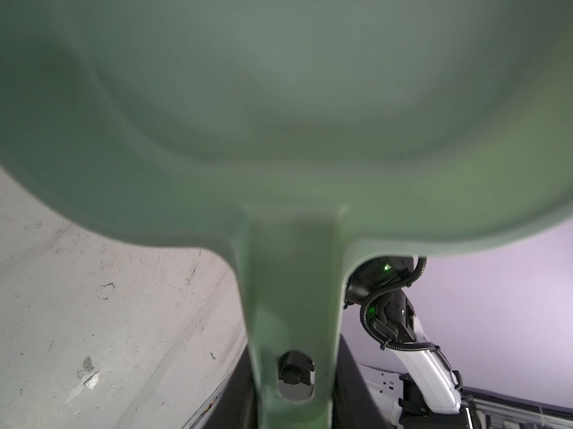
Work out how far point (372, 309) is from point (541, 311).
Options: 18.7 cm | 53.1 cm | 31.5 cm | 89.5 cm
53.1 cm
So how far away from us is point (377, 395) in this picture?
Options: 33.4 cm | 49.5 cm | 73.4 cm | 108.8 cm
49.5 cm
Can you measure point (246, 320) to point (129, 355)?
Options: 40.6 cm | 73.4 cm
40.6 cm
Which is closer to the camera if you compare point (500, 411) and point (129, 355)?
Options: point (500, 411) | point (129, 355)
point (129, 355)
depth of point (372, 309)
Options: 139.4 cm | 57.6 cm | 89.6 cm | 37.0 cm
37.0 cm
